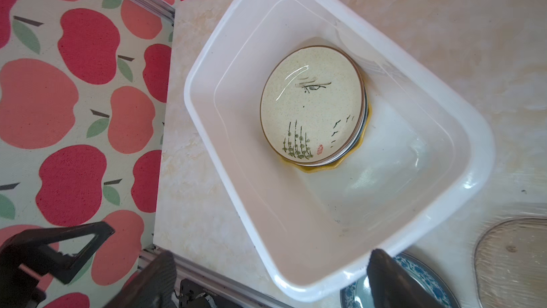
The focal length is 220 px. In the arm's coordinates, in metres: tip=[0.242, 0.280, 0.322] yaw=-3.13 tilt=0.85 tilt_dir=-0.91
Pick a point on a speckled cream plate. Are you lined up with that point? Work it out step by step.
Speckled cream plate: at (313, 104)
Where the gripper would land if it went straight down: (382, 200)
Offset right in the picture ≈ -0.084 m
Offset up in the picture ≈ 0.146 m
Picture right, in the arm's axes = (cos(yaw), sin(yaw)) = (cos(-3.13), sin(-3.13)) = (-1.000, -0.012)
Picture up, in the arm's axes = (-sin(yaw), cos(yaw)) = (0.012, -1.000)
Move = offset right · picture right + offset up · picture up = -0.084 · (-1.000, -0.012) + 0.146 · (0.012, -1.000) = (0.086, -0.145) m
New position = tip + move = (0.242, 0.280) + (0.086, -0.145) = (0.328, 0.135) m
Distance to move = √(0.086² + (-0.145)²) = 0.169 m
Lined up (within 0.02 m)? 0.169 ≥ 0.02, so no
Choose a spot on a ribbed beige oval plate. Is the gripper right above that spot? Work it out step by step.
Ribbed beige oval plate: at (531, 257)
Where the gripper would land if it went straight down: (382, 200)
Offset right in the picture ≈ 0.150 m
Offset up in the picture ≈ -0.052 m
Picture right, in the arm's axes = (cos(yaw), sin(yaw)) = (cos(-3.13), sin(-3.13)) = (-1.000, -0.012)
Picture up, in the arm's axes = (-sin(yaw), cos(yaw)) = (0.012, -1.000)
Move = offset right · picture right + offset up · picture up = 0.150 · (-1.000, -0.012) + (-0.052) · (0.012, -1.000) = (-0.151, 0.050) m
New position = tip + move = (0.242, 0.280) + (-0.151, 0.050) = (0.091, 0.330) m
Distance to move = √((-0.151)² + 0.050²) = 0.159 m
Lined up (within 0.02 m)? 0.159 ≥ 0.02, so no
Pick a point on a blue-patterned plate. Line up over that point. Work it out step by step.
Blue-patterned plate: at (357, 304)
Where the gripper would land if it went straight down: (382, 200)
Offset right in the picture ≈ -0.047 m
Offset up in the picture ≈ -0.148 m
Picture right, in the arm's axes = (cos(yaw), sin(yaw)) = (cos(-3.13), sin(-3.13)) = (-1.000, -0.012)
Picture up, in the arm's axes = (-sin(yaw), cos(yaw)) = (0.012, -1.000)
Move = offset right · picture right + offset up · picture up = -0.047 · (-1.000, -0.012) + (-0.148) · (0.012, -1.000) = (0.045, 0.149) m
New position = tip + move = (0.242, 0.280) + (0.045, 0.149) = (0.287, 0.429) m
Distance to move = √(0.045² + 0.149²) = 0.156 m
Already lined up (within 0.02 m)? 0.156 ≥ 0.02, so no
